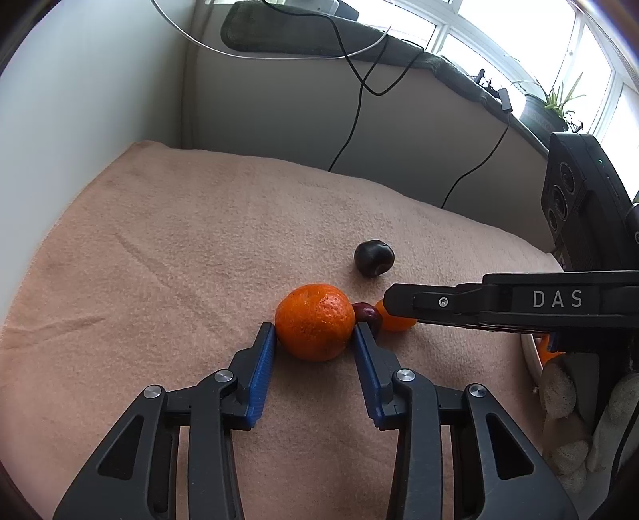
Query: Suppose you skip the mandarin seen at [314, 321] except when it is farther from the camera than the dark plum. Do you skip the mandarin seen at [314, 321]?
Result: yes
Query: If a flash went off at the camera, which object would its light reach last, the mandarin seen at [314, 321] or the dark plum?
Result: the dark plum
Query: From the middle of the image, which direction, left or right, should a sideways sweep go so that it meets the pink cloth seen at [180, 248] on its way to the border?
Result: left
